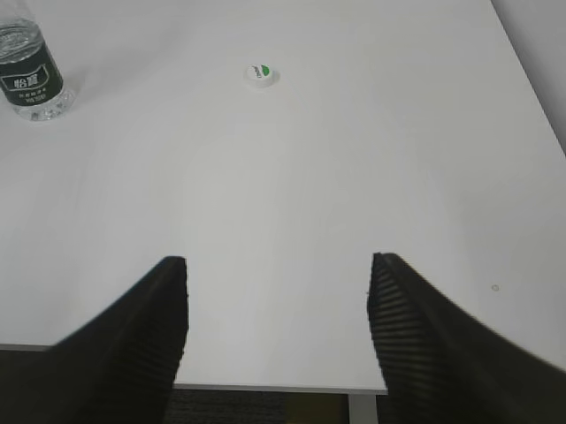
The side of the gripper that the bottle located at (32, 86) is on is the left.
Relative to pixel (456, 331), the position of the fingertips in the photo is higher.
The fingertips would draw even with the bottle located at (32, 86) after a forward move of 32.6 centimeters.
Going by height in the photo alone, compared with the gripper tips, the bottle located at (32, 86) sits higher.
